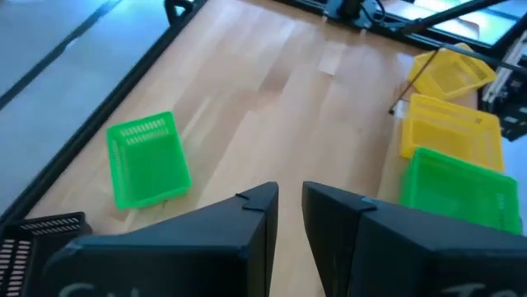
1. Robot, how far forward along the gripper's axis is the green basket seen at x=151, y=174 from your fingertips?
13.0 in
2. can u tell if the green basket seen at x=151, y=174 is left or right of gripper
left
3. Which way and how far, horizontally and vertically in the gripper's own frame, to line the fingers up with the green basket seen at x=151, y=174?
left by 8.4 in, then down by 5.7 in
